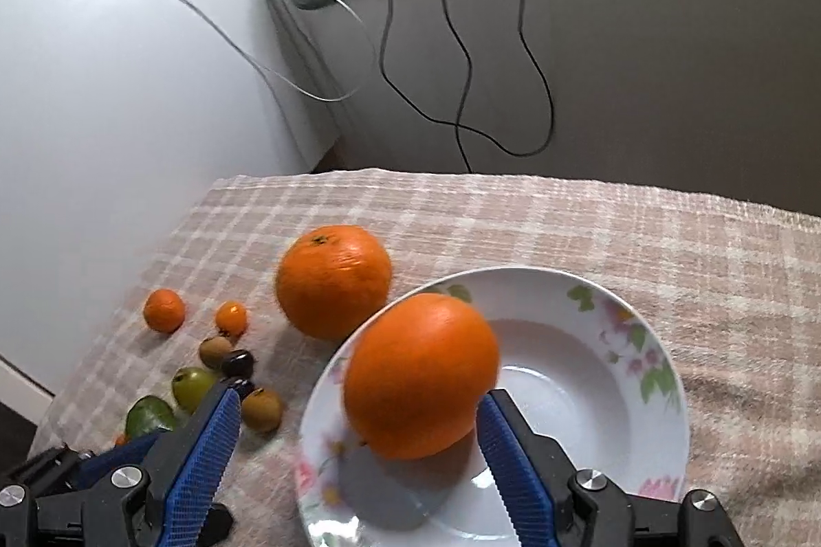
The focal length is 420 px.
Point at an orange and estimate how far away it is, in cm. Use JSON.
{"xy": [419, 373], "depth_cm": 16.0}
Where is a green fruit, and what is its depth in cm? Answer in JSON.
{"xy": [151, 414], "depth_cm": 25.3}
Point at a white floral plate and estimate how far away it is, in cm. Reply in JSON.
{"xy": [419, 541], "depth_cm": 16.4}
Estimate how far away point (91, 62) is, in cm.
37.3
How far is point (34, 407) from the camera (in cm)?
36.8
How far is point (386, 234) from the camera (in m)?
0.323
